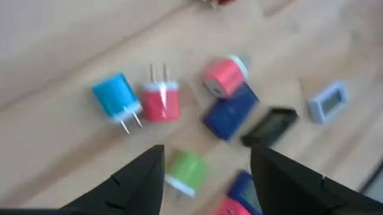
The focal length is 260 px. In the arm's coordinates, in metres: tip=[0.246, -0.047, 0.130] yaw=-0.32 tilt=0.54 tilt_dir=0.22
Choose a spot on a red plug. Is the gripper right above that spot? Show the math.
Red plug: at (161, 101)
Going straight down, the gripper lands at: (126, 119)
Offset right in the image ≈ 0.023 m
Offset up in the image ≈ 0.016 m
Image right, in the arm's axes = (cos(yaw), sin(yaw)) = (cos(-0.32), sin(-0.32)) = (0.949, -0.315)
Image up, in the arm's axes = (-sin(yaw), cos(yaw)) = (0.315, 0.949)
Move = offset right × image right + offset up × image up = 0.023 × (0.949, -0.315) + 0.016 × (0.315, 0.949) = (0.027, 0.008) m
Goal = tip + move = (0.246, -0.047) + (0.027, 0.008) = (0.273, -0.039) m
Distance to move = √(0.027² + 0.008²) = 0.028 m
Lined up (within 0.02 m)? 0.028 ≥ 0.02, so no
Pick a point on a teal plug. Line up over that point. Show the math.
Teal plug: at (116, 97)
Going straight down, the gripper lands at: (126, 119)
Offset right in the image ≈ -0.015 m
Offset up in the image ≈ 0.020 m
Image right, in the arm's axes = (cos(yaw), sin(yaw)) = (cos(-0.32), sin(-0.32)) = (0.949, -0.315)
Image up, in the arm's axes = (-sin(yaw), cos(yaw)) = (0.315, 0.949)
Move = offset right × image right + offset up × image up = -0.015 × (0.949, -0.315) + 0.020 × (0.315, 0.949) = (-0.008, 0.024) m
Goal = tip + move = (0.246, -0.047) + (-0.008, 0.024) = (0.238, -0.023) m
Distance to move = √((-0.008)² + 0.024²) = 0.025 m
Lined up before moving (within 0.02 m)? 0.025 ≥ 0.02, so no
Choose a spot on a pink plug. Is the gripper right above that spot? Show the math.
Pink plug: at (224, 75)
Going straight down, the gripper lands at: (126, 119)
Offset right in the image ≈ 0.090 m
Offset up in the image ≈ 0.038 m
Image right, in the arm's axes = (cos(yaw), sin(yaw)) = (cos(-0.32), sin(-0.32)) = (0.949, -0.315)
Image up, in the arm's axes = (-sin(yaw), cos(yaw)) = (0.315, 0.949)
Move = offset right × image right + offset up × image up = 0.090 × (0.949, -0.315) + 0.038 × (0.315, 0.949) = (0.097, 0.008) m
Goal = tip + move = (0.246, -0.047) + (0.097, 0.008) = (0.343, -0.039) m
Distance to move = √(0.097² + 0.008²) = 0.097 m
Lined up (within 0.02 m)? 0.097 ≥ 0.02, so no
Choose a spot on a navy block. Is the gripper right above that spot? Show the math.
Navy block: at (231, 111)
Going straight down, the gripper lands at: (126, 119)
Offset right in the image ≈ 0.103 m
Offset up in the image ≈ 0.003 m
Image right, in the arm's axes = (cos(yaw), sin(yaw)) = (cos(-0.32), sin(-0.32)) = (0.949, -0.315)
Image up, in the arm's axes = (-sin(yaw), cos(yaw)) = (0.315, 0.949)
Move = offset right × image right + offset up × image up = 0.103 × (0.949, -0.315) + 0.003 × (0.315, 0.949) = (0.099, -0.030) m
Goal = tip + move = (0.246, -0.047) + (0.099, -0.030) = (0.345, -0.077) m
Distance to move = √(0.099² + (-0.030)²) = 0.103 m
Lined up (within 0.02 m)? 0.103 ≥ 0.02, so no
